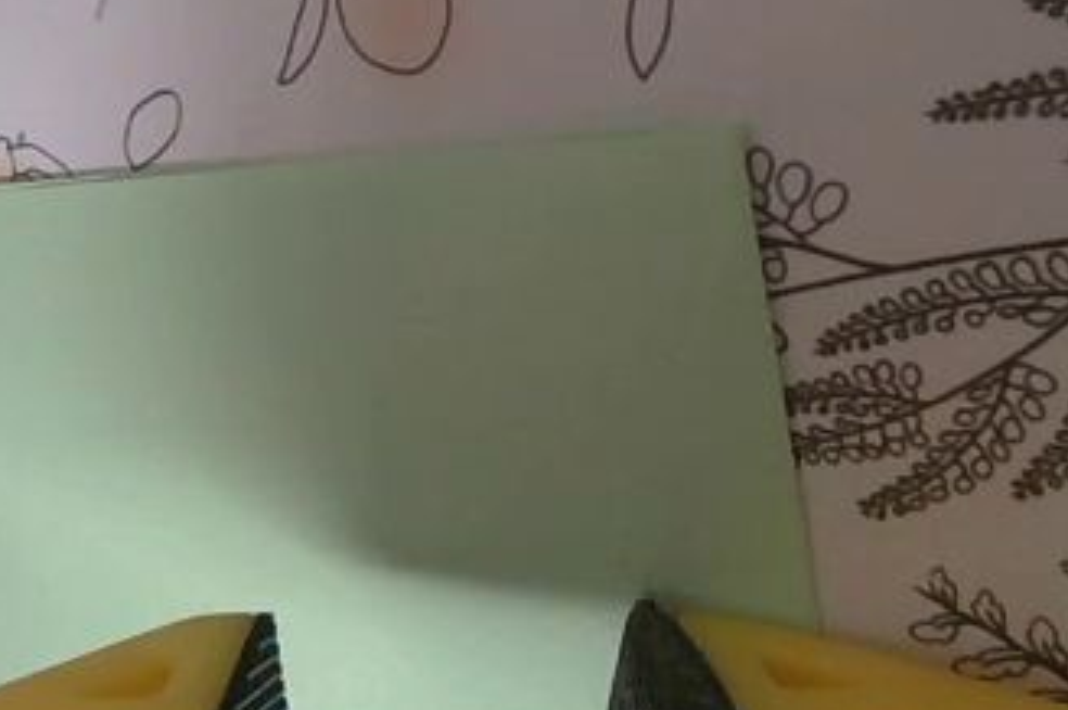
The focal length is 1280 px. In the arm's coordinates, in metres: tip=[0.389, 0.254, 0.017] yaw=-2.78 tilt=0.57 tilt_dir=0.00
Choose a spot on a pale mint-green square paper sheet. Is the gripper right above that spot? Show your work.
Pale mint-green square paper sheet: at (424, 408)
Spot straight below the gripper: (507, 630)
Offset right in the picture ≈ -0.006 m
Offset up in the picture ≈ 0.017 m
Picture right, in the arm's axes = (cos(yaw), sin(yaw)) = (cos(-2.78), sin(-2.78)) = (-0.935, -0.354)
Picture up, in the arm's axes = (-sin(yaw), cos(yaw)) = (0.354, -0.935)
Move = offset right × picture right + offset up × picture up = -0.006 × (-0.935, -0.354) + 0.017 × (0.354, -0.935) = (0.012, -0.014) m
Goal = tip + move = (0.389, 0.254) + (0.012, -0.014) = (0.401, 0.240) m
Distance to move = √(0.012² + (-0.014)²) = 0.018 m
Lined up (within 0.02 m)? 0.018 < 0.02, so yes
